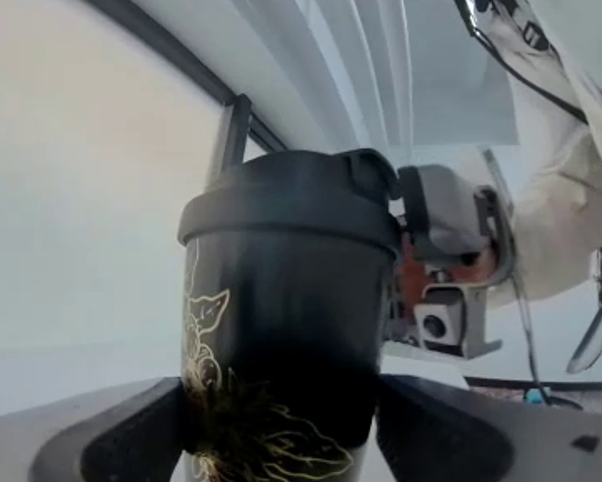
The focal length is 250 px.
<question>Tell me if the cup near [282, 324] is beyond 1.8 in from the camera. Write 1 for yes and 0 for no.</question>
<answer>1</answer>
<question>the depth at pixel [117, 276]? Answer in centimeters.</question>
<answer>Depth: 69.1 cm.</answer>
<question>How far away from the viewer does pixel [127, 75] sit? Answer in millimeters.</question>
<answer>It's 683 mm away.</answer>
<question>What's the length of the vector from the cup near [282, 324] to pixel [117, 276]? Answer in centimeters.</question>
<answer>Just about 85.6 cm.</answer>
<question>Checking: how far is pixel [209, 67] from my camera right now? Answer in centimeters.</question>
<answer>Pixel [209, 67] sits about 95.8 cm away.</answer>
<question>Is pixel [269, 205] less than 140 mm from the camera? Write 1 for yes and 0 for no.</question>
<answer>1</answer>
